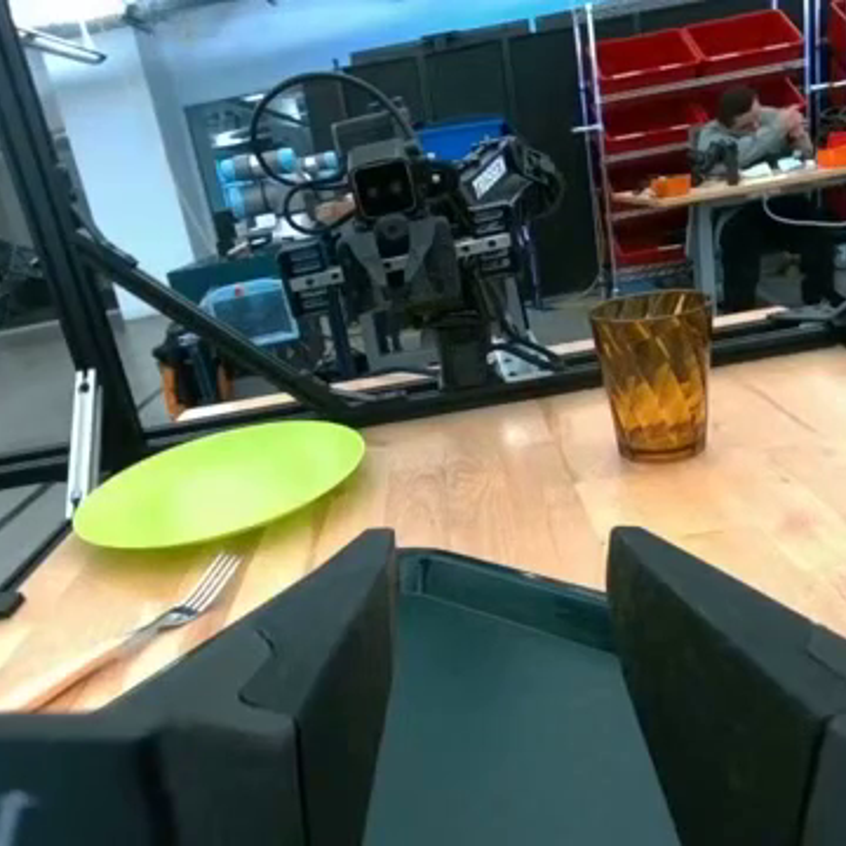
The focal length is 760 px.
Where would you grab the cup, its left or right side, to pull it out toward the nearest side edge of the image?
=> right
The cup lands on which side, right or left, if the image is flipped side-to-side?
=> left
